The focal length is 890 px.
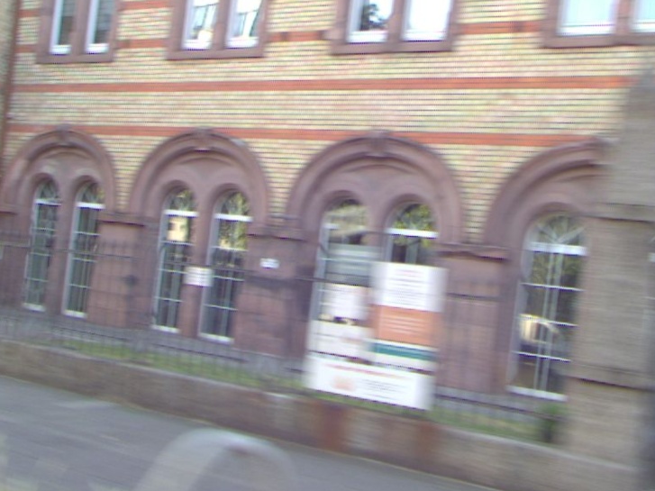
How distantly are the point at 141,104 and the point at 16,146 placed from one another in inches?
132

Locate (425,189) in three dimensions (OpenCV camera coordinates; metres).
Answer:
(1.48, -0.81, 13.55)

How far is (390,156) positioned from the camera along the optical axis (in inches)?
544

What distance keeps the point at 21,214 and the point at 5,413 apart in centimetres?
1174

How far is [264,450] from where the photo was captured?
673 centimetres

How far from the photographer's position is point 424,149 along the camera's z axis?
13472mm

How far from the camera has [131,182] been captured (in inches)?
646

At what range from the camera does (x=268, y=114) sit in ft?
49.3

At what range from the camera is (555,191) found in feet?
41.2

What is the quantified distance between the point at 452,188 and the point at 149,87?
639 cm

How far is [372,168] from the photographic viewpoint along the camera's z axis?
14.1 metres

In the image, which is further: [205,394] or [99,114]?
[99,114]

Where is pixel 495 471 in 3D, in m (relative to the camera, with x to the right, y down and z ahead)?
(1.20, 1.56, 6.27)

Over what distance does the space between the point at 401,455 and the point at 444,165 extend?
723cm

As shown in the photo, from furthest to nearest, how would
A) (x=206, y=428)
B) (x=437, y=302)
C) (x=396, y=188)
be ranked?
1. (x=396, y=188)
2. (x=206, y=428)
3. (x=437, y=302)

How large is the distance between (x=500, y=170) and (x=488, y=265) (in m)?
1.32

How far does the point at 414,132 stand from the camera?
44.6 feet

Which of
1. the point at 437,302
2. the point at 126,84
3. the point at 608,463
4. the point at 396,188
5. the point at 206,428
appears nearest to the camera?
the point at 608,463

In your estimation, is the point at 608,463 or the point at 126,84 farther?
the point at 126,84

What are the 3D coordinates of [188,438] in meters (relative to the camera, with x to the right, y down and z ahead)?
(-1.08, 1.44, 6.82)

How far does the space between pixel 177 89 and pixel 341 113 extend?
3442mm

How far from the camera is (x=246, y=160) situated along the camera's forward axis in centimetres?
1516

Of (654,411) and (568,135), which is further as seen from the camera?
(568,135)
